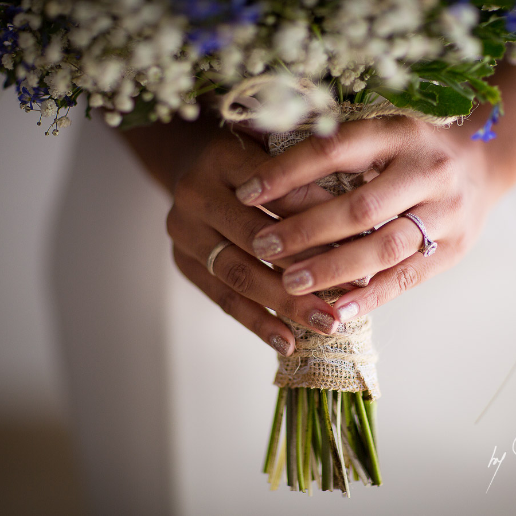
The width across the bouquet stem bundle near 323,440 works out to 2.0 in.
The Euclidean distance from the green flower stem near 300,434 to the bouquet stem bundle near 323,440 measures 0.4 in.
